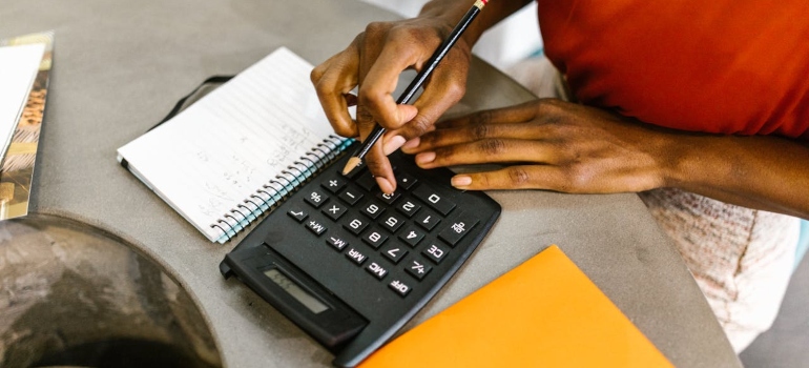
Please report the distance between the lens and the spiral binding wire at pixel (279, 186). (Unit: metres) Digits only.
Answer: 0.557
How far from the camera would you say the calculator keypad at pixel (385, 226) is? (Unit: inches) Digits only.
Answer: 20.7
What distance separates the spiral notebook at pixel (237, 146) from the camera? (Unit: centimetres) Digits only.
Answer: 58.6
